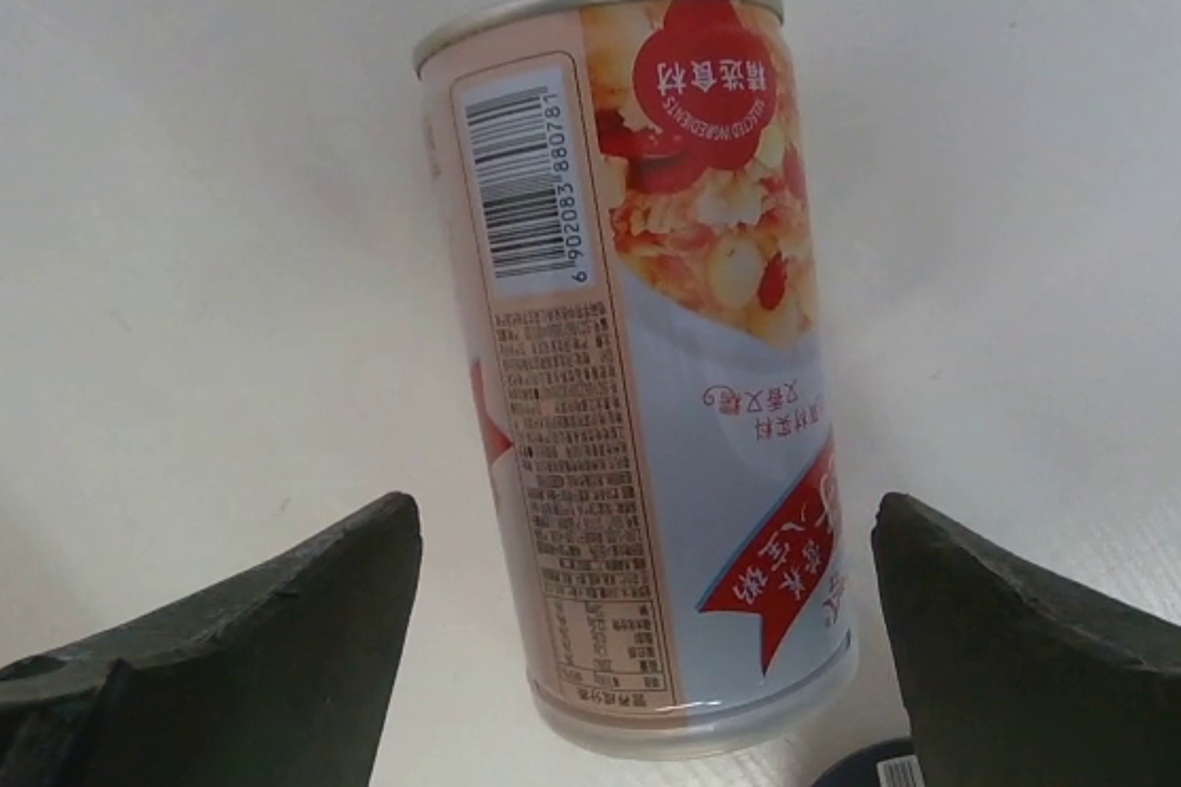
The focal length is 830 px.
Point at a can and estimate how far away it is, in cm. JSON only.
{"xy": [613, 124], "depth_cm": 11.4}
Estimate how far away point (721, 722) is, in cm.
13.4
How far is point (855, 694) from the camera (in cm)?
20.4
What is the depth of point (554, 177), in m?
0.116
